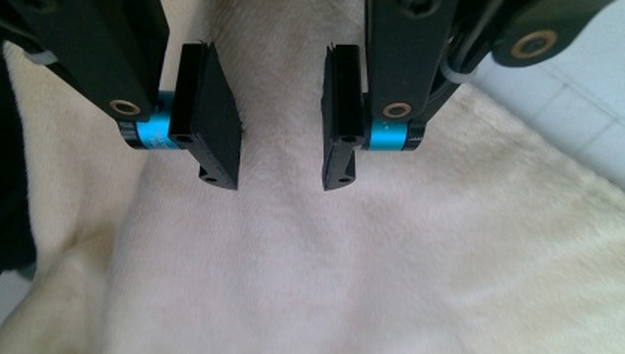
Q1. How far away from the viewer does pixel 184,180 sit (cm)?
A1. 13.1

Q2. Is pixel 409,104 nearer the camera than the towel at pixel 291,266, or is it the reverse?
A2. pixel 409,104

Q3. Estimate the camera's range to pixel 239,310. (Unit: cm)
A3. 17.8

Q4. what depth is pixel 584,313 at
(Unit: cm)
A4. 16.4

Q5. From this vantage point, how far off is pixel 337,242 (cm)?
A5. 14.8

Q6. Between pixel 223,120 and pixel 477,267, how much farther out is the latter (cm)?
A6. 6.4

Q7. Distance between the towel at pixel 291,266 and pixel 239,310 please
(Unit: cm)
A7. 4.8

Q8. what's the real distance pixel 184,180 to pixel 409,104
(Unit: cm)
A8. 9.8

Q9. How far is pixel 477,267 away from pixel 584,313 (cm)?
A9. 6.5

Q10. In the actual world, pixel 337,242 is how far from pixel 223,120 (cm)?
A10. 8.2

